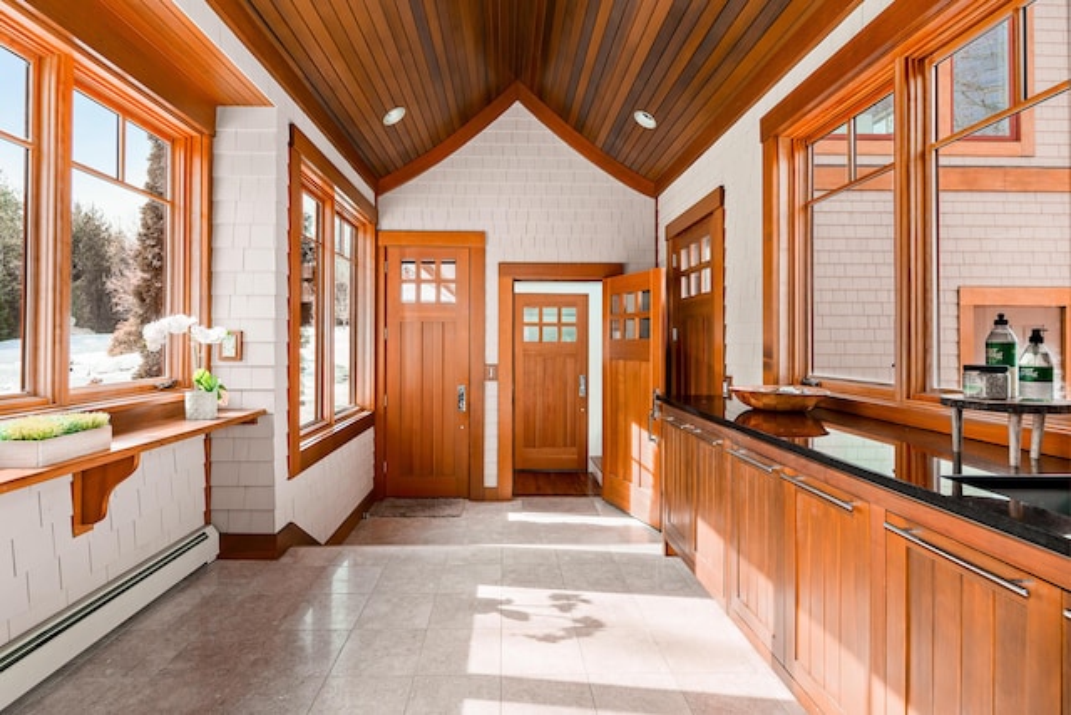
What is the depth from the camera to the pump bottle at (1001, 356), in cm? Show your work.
Edges: (1008, 320), (1008, 397)
True size parallel to the image plane ≈ 21.6 cm
Size in the image = 397 − 320 = 77 px
Focal length ≈ 620 px
Depth = focal length × true size / size in the image = 620 × 21.6 / 77 = 173.9 cm
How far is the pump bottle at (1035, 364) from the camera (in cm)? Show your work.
Edges: (1037, 327), (1037, 401)
True size parallel to the image plane ≈ 19.3 cm
Size in the image = 401 − 327 = 74 px
Depth = focal length × true size / size in the image = 620 × 19.3 / 74 = 161.7 cm
